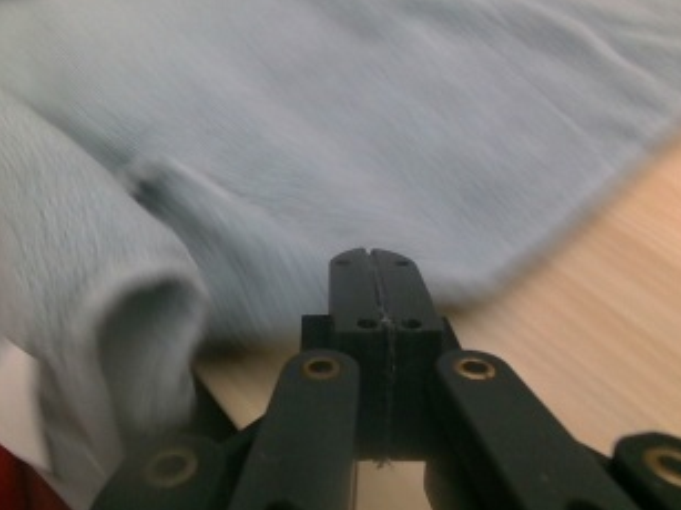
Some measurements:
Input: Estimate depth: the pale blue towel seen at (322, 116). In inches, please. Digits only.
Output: 8.1
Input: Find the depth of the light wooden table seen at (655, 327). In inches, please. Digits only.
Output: 6.0
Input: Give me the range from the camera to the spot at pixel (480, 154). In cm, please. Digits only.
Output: 19.0
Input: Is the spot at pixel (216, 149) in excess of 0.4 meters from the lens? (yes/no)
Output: no
